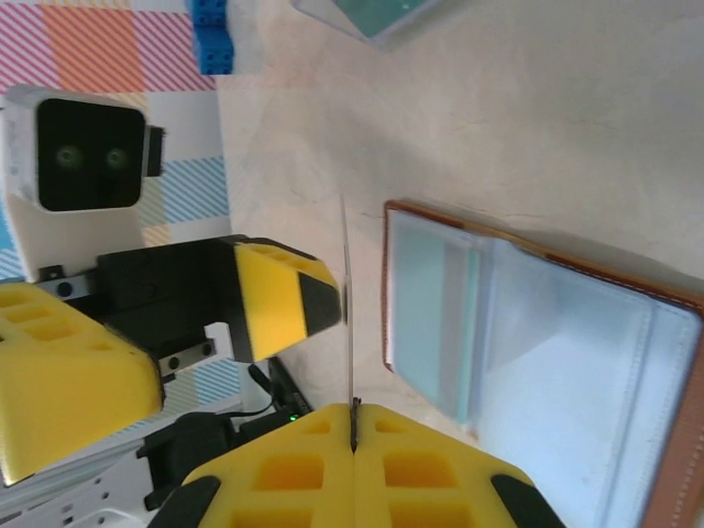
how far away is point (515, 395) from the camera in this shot 16.7 centimetres.
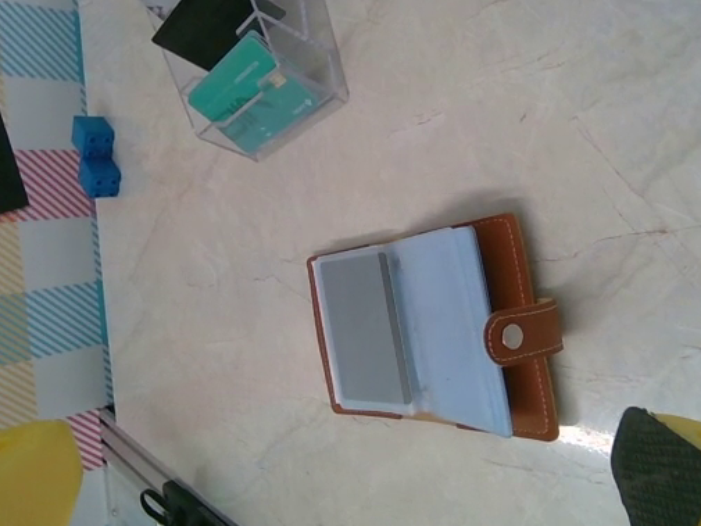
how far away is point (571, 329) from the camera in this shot 24.3 centimetres.
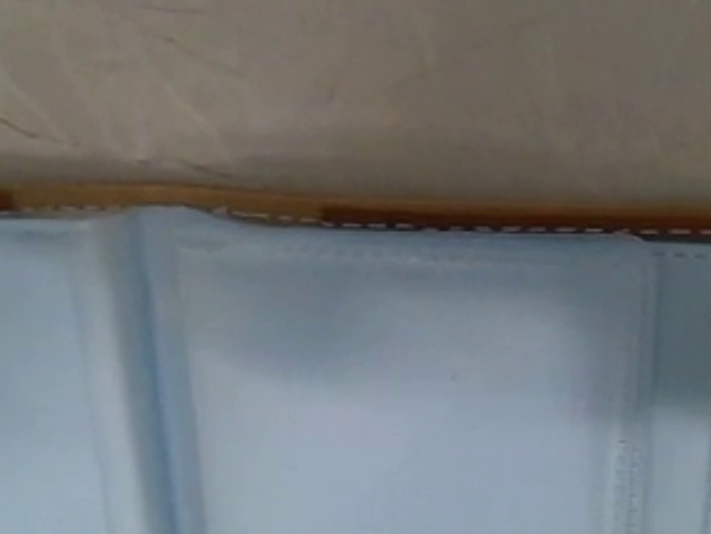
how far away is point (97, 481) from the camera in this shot 13.1 centimetres.
